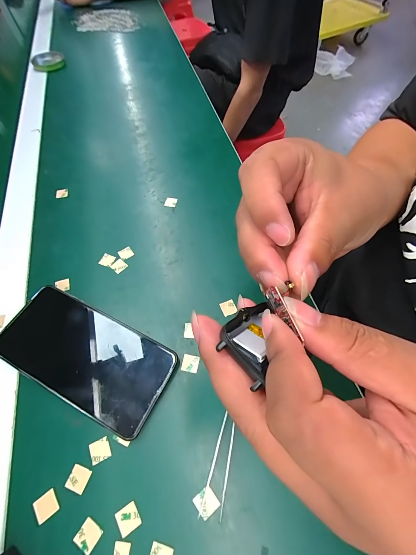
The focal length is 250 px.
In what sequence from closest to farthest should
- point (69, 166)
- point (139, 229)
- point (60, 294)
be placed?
point (60, 294)
point (139, 229)
point (69, 166)

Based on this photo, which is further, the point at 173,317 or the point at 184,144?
the point at 184,144

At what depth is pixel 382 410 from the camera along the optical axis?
0.10 m

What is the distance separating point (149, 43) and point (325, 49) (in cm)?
203.4

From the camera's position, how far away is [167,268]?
0.955 feet

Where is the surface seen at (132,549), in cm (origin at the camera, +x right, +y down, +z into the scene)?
(-5.4, 19.3, 17.8)

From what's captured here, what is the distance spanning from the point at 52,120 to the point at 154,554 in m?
0.60

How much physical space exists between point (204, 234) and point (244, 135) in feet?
2.24

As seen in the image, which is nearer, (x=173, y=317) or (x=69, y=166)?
(x=173, y=317)

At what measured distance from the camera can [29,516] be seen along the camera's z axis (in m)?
0.19

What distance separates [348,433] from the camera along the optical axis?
0.08 meters

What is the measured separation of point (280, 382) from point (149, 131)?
1.486 feet

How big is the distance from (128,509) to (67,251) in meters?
0.26

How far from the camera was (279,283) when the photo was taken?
0.410 ft

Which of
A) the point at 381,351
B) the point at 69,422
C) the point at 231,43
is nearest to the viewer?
the point at 381,351

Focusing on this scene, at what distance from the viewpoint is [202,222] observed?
12.74 inches

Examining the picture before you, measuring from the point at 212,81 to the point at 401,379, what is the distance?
0.92 m

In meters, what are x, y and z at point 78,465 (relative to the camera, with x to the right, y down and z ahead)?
(-0.104, 0.150, 0.201)

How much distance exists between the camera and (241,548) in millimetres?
177

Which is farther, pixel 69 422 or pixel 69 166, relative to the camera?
pixel 69 166

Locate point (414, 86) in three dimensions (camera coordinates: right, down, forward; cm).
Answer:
(21.7, -20.0, 26.3)

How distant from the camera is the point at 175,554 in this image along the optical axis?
0.578 feet

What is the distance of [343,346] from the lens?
10.2cm
